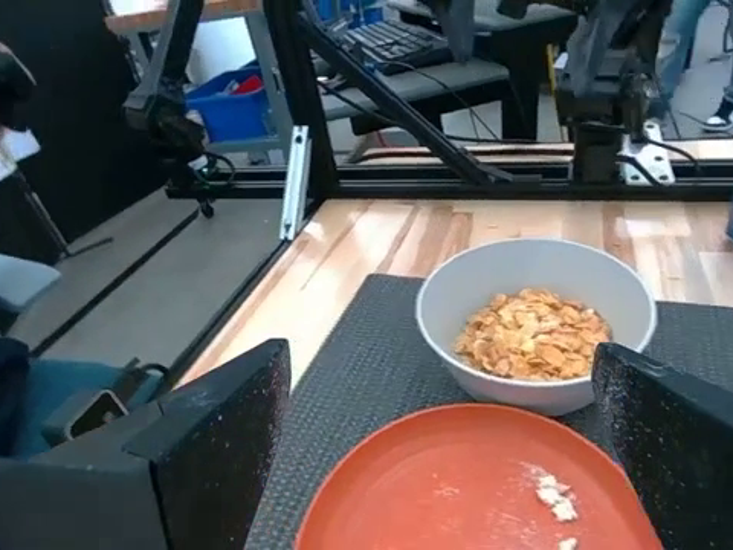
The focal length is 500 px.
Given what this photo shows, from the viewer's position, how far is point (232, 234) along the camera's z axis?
2705 mm

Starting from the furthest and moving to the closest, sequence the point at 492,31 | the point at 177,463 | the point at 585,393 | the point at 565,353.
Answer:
the point at 492,31 > the point at 565,353 > the point at 585,393 > the point at 177,463

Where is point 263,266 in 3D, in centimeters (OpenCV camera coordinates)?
(-12.3, -1.0, 61.0)

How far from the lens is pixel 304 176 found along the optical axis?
2.246ft

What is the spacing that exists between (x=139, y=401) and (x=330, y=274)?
0.231 m

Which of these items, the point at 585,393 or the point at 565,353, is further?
the point at 565,353

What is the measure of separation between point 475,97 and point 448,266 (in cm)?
64.3

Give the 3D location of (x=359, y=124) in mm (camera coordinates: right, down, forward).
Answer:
(-11, -274, 908)

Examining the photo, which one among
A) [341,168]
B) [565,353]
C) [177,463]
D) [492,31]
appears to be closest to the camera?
[177,463]

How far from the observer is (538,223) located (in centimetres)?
57.8

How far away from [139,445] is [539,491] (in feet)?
0.960

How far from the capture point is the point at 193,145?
31.17 inches

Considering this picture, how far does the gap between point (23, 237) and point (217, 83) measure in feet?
4.475

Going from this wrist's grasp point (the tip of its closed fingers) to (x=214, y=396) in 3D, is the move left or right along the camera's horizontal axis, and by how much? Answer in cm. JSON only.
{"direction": "left", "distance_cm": 4.2}

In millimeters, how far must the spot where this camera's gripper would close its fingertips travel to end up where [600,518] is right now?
238

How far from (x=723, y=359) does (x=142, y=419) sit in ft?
1.402

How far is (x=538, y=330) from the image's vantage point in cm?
38.3

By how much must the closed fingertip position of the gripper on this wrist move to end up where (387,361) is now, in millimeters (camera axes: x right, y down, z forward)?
(1, 56, 325)

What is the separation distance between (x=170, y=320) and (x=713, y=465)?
2.229m

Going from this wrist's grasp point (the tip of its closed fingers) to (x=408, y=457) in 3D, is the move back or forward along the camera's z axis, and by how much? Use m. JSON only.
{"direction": "forward", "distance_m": 0.221}

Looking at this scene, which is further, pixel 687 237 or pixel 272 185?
pixel 272 185

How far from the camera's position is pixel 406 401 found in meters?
0.392

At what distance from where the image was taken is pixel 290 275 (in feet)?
1.916

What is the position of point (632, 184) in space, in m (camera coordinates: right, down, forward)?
(0.322, -0.110, 0.578)

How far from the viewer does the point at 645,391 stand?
0.279 ft

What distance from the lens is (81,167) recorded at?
2941 millimetres

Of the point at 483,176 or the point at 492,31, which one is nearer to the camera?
the point at 483,176
